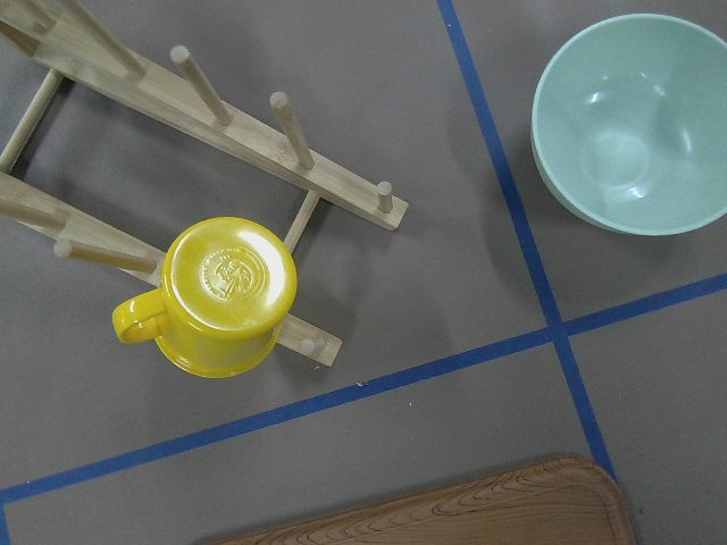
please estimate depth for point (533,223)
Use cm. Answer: ~35.9 centimetres
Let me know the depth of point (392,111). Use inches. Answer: ~14.7 inches
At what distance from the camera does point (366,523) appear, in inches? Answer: ~13.1 inches
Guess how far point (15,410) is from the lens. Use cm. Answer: ~36.9 centimetres
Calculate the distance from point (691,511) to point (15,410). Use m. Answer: ~0.460 metres
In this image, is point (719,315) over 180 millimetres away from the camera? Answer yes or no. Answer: Yes
